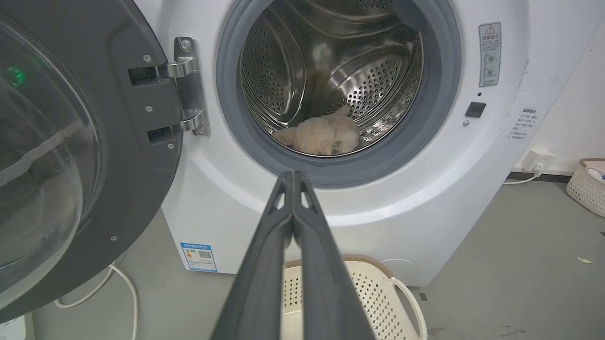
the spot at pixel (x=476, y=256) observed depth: 68.5 cm
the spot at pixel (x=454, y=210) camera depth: 41.3 cm
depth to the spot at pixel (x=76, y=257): 29.2 cm
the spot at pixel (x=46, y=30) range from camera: 19.0 cm
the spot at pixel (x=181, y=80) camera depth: 31.7 cm
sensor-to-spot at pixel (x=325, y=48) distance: 64.3 cm
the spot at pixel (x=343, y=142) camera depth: 51.2 cm
